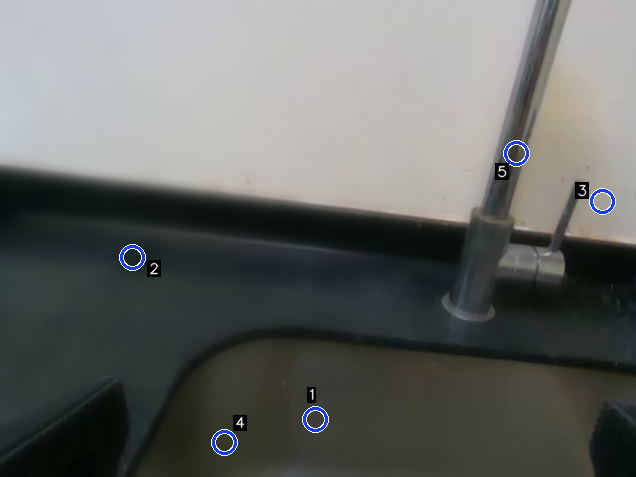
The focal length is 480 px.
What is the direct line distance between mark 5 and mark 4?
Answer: 324 millimeters
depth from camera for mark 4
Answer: 387 millimeters
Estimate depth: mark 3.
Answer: 490 millimeters
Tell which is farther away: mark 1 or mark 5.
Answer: mark 1
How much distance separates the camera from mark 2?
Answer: 466 millimeters
